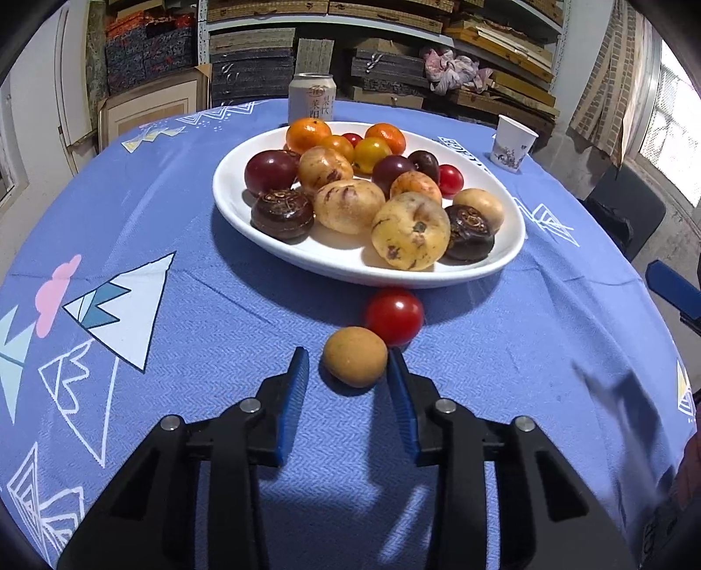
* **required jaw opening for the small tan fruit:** 1.2 inches
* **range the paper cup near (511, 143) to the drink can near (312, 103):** 12.2 inches
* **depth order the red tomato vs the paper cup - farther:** the paper cup
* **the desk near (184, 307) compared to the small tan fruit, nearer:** the small tan fruit
